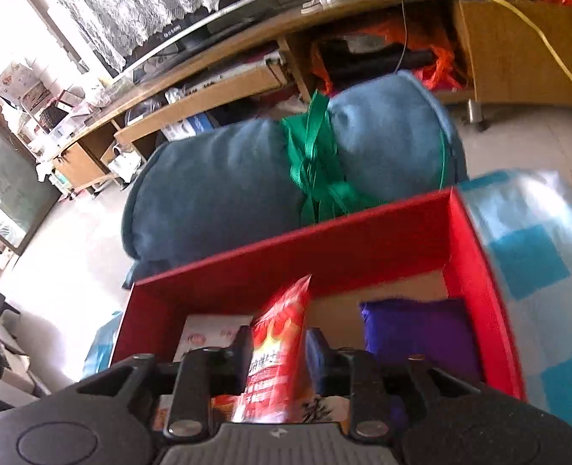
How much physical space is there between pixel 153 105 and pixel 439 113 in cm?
90.2

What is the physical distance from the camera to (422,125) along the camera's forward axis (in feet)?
0.86

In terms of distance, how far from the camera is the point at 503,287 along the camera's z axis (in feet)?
0.61

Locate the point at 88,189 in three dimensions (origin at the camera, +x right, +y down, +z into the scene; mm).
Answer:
(-1146, -278, 1582)

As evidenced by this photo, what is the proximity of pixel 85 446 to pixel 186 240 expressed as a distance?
259mm

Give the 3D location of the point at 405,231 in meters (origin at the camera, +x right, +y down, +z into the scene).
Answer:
(0.082, -0.002, 0.206)

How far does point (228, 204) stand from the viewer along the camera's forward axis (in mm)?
292

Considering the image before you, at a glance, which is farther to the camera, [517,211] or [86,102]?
[86,102]

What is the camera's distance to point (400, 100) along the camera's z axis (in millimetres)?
288

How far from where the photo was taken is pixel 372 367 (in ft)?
0.26

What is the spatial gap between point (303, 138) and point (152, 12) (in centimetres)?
89.4

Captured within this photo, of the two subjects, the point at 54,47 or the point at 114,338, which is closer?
the point at 114,338

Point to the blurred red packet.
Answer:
(280,348)

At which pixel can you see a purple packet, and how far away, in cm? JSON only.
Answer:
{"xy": [411, 331], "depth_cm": 17.4}

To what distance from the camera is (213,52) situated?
2.336 ft

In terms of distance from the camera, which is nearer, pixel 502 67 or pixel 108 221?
pixel 502 67

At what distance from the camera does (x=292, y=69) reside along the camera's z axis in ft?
2.23

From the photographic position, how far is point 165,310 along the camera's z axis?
28.3 cm

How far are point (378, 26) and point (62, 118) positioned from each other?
1.58 m
